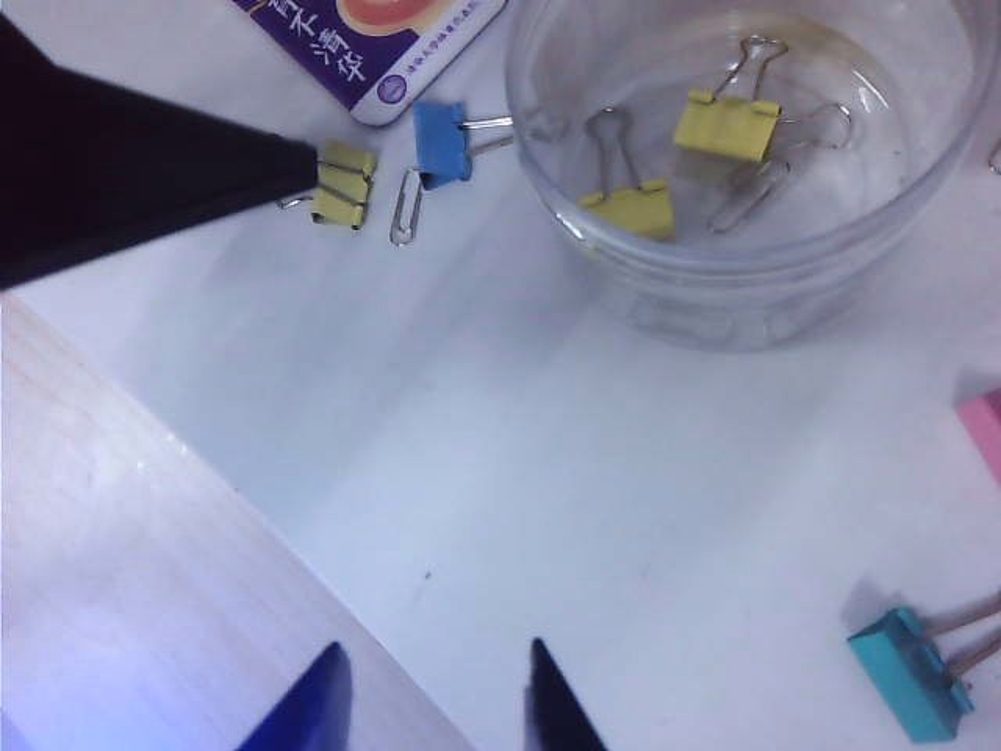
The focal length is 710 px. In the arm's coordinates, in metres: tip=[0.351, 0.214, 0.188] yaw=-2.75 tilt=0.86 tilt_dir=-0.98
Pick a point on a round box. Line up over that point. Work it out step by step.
Round box: at (751, 172)
Going straight down, the gripper lands at: (568, 616)
Error right in the picture ≈ 0.055 m
Error up in the picture ≈ 0.122 m
Picture right, in the arm's axes = (cos(yaw), sin(yaw)) = (cos(-2.75), sin(-2.75)) = (-0.924, -0.382)
Picture up, in the arm's axes = (-sin(yaw), cos(yaw)) = (0.382, -0.924)
Move = error right · picture right + error up · picture up = 0.055 · (-0.924, -0.382) + 0.122 · (0.382, -0.924) = (-0.004, -0.134) m
New position = tip + move = (0.351, 0.214) + (-0.004, -0.134) = (0.347, 0.080) m
Length of the move = √((-0.004)² + (-0.134)²) = 0.134 m
Lined up before the move (within 0.02 m)? 0.134 ≥ 0.02, so no
